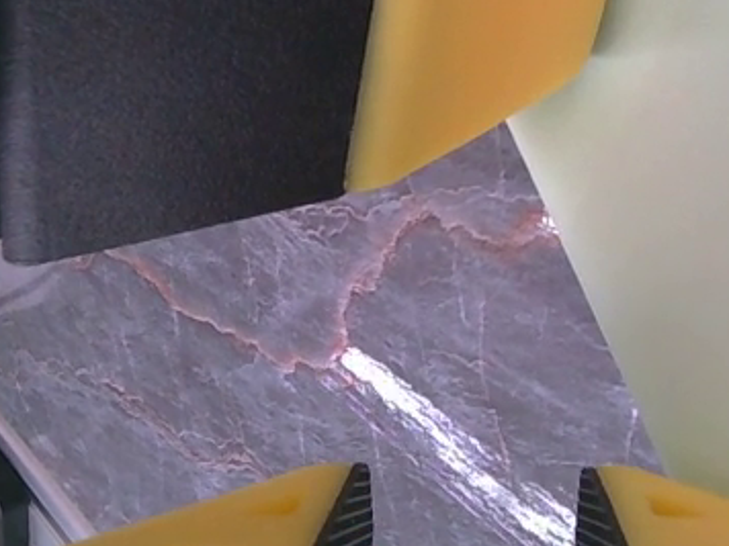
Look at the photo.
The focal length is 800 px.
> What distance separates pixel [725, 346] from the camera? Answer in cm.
9.8 centimeters.
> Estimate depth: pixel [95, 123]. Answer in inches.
2.9 inches.
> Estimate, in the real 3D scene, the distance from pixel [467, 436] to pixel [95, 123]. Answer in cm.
8.7 centimeters.
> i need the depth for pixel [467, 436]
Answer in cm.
13.8 centimeters.
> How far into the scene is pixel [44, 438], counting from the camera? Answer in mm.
293 millimeters.
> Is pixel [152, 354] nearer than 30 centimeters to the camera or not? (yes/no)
Yes.
